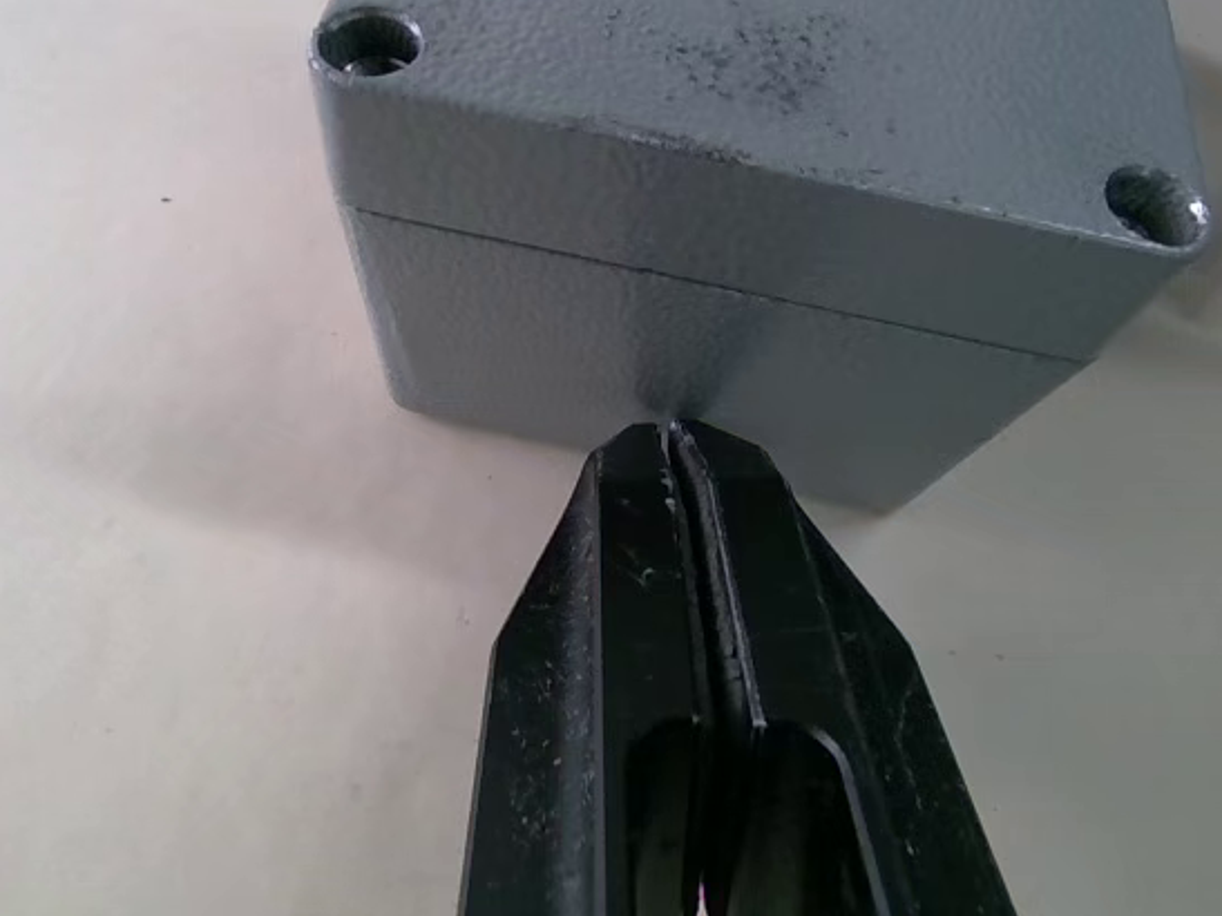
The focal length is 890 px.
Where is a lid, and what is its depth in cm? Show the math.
Position in the image: (762, 50)
Edge pixels: (338, 101), (1182, 101)
Apparent span = 1182 − 338 = 844 px
Real span ≈ 6.7 cm
Depth = focal length × real span ÷ apparent span = 890 × 6.7 ÷ 844 = 7.1 cm
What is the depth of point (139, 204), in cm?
12.7
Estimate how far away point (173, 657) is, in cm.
10.0
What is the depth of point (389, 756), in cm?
9.7
